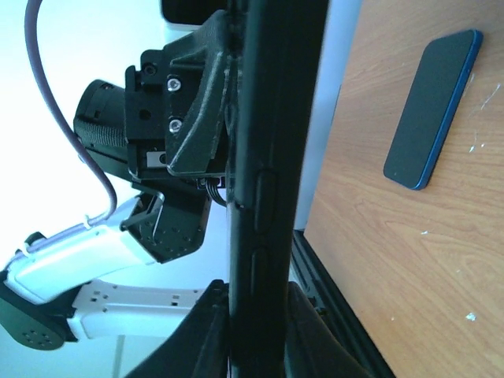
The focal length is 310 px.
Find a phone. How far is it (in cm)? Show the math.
Position in the image: (449, 58)
Edge pixels: (401, 183), (457, 33)
Apparent span = sqrt((457 - 401)^2 + (183 - 33)^2) = 160 px
Real span: about 14.4 cm
Distance = focal length * real span / apparent span = 310 * 14.4 / 160 = 27.9 cm
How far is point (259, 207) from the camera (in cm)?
6.0
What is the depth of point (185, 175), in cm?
15.9
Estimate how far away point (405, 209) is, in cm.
31.7
